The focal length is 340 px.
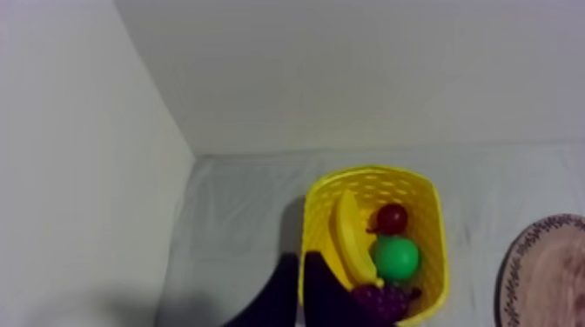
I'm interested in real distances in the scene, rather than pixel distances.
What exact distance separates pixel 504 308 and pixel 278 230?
1.303ft

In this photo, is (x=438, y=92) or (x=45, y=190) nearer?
(x=45, y=190)

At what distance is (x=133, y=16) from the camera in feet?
1.41

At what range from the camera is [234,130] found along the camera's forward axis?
2.081 feet

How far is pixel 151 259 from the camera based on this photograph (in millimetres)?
492

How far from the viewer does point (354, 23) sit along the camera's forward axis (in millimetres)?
444

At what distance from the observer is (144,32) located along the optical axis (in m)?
0.46

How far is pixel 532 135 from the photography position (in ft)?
1.83

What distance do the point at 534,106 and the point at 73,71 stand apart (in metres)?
0.74

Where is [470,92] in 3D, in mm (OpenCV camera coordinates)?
(305, -127, 509)

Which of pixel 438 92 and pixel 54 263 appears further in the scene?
pixel 438 92

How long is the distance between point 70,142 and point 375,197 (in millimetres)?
444

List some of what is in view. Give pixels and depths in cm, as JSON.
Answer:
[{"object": "yellow basket", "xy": [374, 174], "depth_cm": 49.0}, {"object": "round green fruit", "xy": [397, 258], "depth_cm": 44.0}, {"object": "banana", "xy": [348, 240], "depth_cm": 47.9}, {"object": "small red fruit", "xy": [393, 217], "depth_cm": 50.1}]

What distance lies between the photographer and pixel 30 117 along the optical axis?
27.3cm

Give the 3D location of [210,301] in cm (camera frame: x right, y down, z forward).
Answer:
(-13.4, 22.1, 50.9)

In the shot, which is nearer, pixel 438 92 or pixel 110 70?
pixel 110 70

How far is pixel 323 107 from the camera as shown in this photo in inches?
22.48

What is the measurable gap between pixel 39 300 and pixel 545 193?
78.9 centimetres
